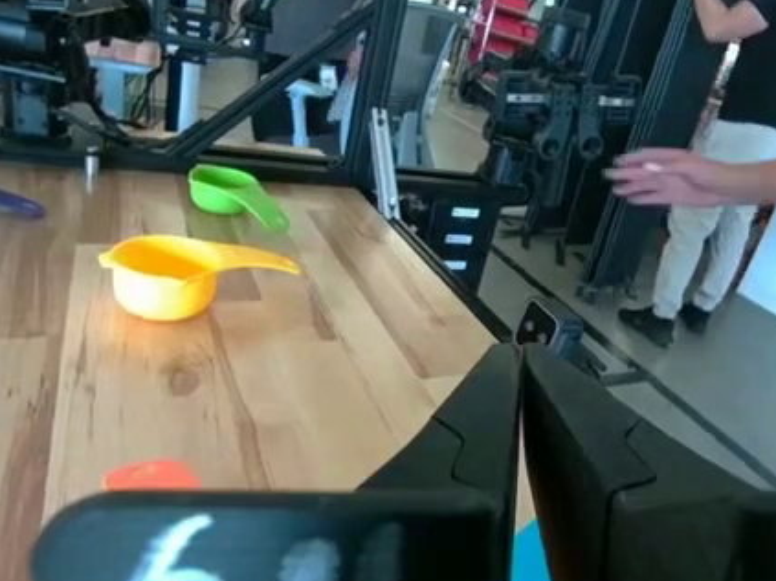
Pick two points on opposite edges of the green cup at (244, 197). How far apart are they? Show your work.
Physical size ≈ 9.6 cm
Edge pixels: (189, 181), (279, 207)
Size in pixels = √((279 − 189)² + (207 − 181)²) = 94 px
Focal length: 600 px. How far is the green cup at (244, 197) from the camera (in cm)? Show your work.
Depth = focal length × physical size / size in pixels = 600 × 9.6 / 94 = 61.3 cm
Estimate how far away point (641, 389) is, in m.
2.442
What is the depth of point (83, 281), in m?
0.444
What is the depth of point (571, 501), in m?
0.074
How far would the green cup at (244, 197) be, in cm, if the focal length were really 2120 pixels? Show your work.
Depth = focal length × physical size / size in pixels = 2120 × 9.6 / 94 = 216.5 cm
